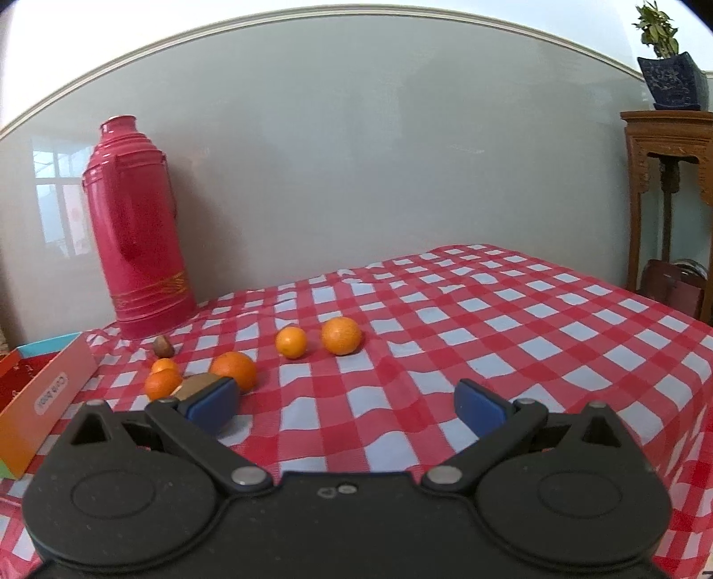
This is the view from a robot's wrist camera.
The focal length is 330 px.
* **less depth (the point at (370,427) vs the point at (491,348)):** point at (370,427)
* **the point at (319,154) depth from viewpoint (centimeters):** 57.3
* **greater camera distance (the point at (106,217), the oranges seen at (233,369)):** point at (106,217)
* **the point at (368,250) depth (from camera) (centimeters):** 64.4
